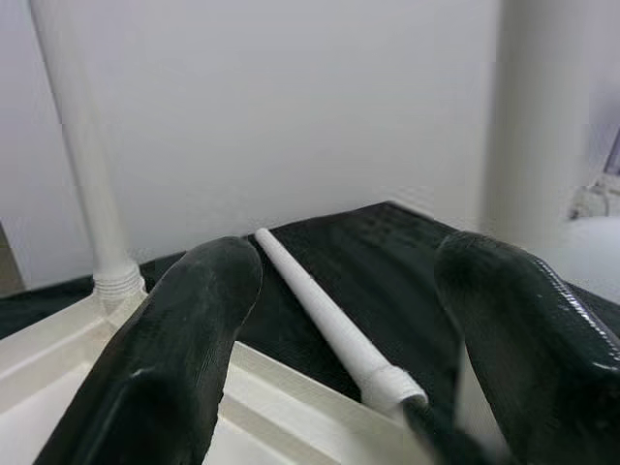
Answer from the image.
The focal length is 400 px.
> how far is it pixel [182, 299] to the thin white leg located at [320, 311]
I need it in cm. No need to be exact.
roughly 34 cm
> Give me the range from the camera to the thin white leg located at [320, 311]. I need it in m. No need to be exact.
roughly 0.40 m
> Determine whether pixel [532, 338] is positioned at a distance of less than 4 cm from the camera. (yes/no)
no
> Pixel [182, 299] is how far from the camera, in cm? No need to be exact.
roughly 7 cm
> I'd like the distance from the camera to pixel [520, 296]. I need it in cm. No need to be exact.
roughly 7 cm
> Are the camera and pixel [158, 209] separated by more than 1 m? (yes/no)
no
